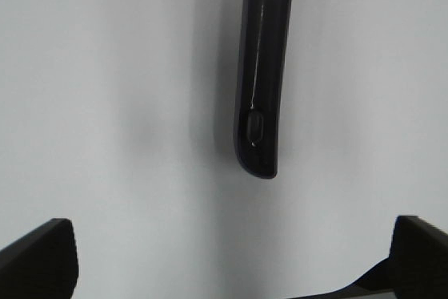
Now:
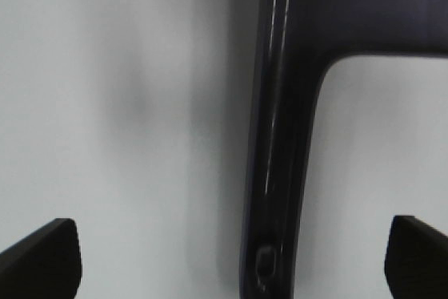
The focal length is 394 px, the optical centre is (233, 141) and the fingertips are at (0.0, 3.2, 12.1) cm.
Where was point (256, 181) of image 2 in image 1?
[247, 63]
